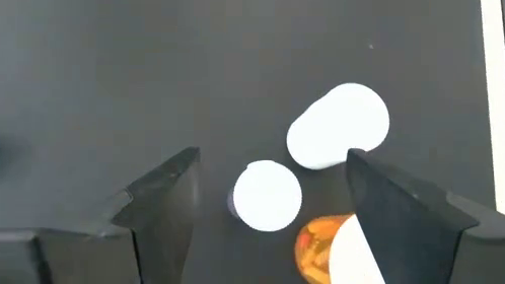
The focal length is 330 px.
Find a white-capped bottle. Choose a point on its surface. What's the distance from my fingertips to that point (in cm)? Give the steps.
Where the fingertips would meet: at (275, 161), depth ≈ 11.0 cm
White-capped bottle: at (267, 195), depth ≈ 12.9 cm
Forward = object depth - fingertip depth = 12.9 - 11.0 = 1.9 cm
Right of the fingertips ≈ -0.1 cm
Down from the fingertips ≈ 1.7 cm
Straight-line distance = sqrt(forward^2 + right^2 + down^2) = sqrt(1.9^2 + (-0.1)^2 + 1.7^2) = 2.6 cm
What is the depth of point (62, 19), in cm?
20.4
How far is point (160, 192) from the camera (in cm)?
7.3
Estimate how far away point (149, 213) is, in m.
0.064
